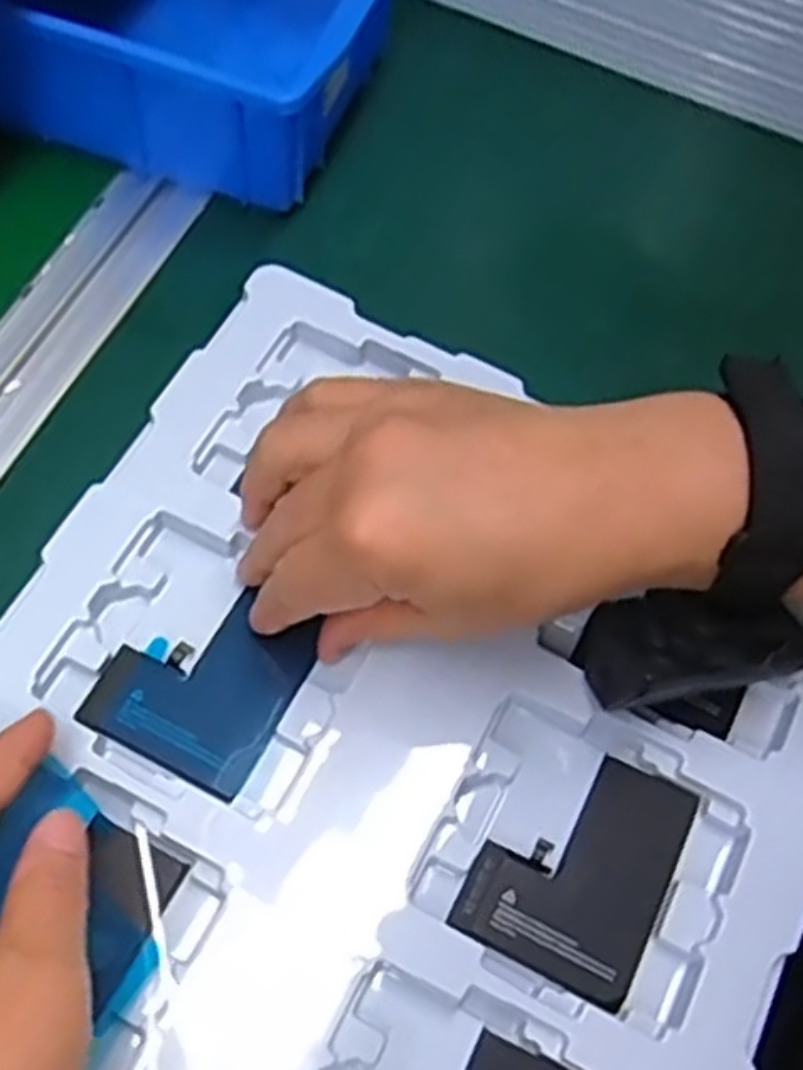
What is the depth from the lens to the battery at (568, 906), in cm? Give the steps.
Opposite edges: (630, 765), (531, 971)
Actual span across the line of sight ≈ 7.5 cm
Span in the image = √((630 − 531)² + (971 − 765)²) = 229 px
Focal length ≈ 1030 px
Depth = focal length × actual span / span in the image = 1030 × 7.5 / 229 = 33.7 cm
